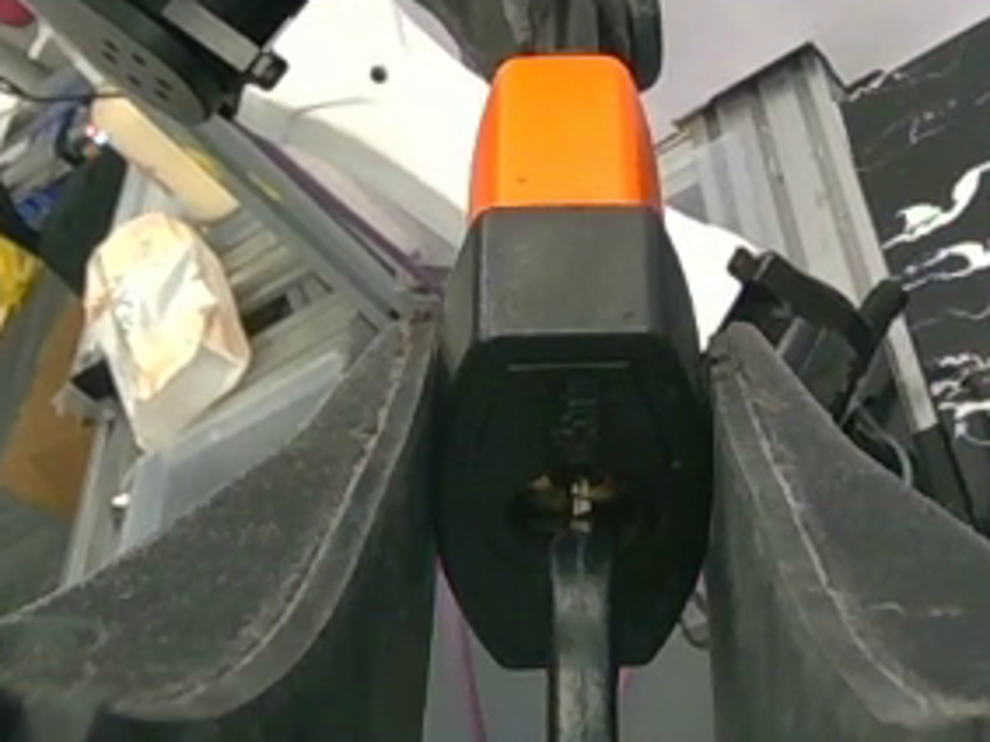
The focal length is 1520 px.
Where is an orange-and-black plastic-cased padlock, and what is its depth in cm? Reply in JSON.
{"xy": [575, 432], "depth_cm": 12.1}
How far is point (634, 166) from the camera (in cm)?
13.9
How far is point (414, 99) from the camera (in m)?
0.549
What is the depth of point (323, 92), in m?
0.543
